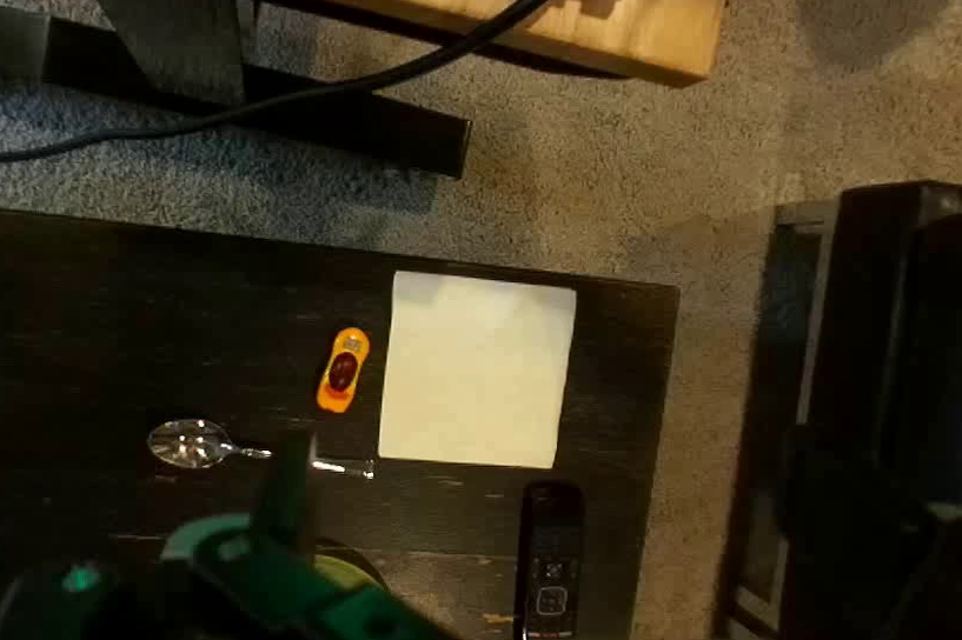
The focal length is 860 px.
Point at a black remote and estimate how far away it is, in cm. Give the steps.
Pixel: (551, 534)
Endpoints: (517, 561), (582, 565)
Apparent size = √((582 − 517)² + (565 − 561)²) = 65 px
Physical size ≈ 5.9 cm
Distance = focal length × physical size ÷ apparent size = 860 × 5.9 ÷ 65 = 78.1 cm
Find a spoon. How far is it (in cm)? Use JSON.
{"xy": [190, 442], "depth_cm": 74.0}
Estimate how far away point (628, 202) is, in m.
1.210
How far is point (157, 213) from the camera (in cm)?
110.6
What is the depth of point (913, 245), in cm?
97.4
